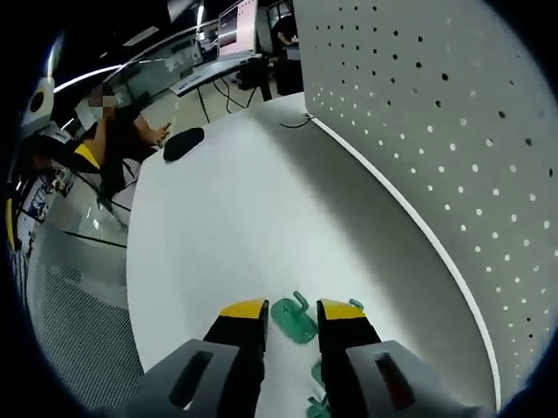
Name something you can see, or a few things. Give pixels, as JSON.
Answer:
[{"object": "white perforated partition panel", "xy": [454, 131]}]

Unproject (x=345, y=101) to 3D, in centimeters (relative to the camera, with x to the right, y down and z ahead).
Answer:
(7.3, -14.7, 20.1)

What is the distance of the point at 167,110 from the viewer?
3082 mm

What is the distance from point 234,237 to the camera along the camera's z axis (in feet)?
0.640

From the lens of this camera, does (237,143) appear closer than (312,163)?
No

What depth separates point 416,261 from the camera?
6.02 inches

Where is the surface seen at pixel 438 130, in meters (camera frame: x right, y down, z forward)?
(0.123, -0.069, 0.104)

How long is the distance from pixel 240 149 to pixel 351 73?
0.210 meters

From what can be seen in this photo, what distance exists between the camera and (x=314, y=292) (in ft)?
0.504

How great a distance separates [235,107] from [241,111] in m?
2.257

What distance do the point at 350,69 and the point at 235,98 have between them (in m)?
2.981

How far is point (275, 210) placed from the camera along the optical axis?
0.209 metres

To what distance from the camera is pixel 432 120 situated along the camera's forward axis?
0.342 ft

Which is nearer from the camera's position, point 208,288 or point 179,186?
point 208,288

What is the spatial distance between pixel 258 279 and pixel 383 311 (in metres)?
0.121

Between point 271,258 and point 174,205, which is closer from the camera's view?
point 271,258

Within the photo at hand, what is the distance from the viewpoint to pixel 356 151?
247 mm

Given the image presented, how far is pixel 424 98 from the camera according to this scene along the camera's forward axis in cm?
10.0
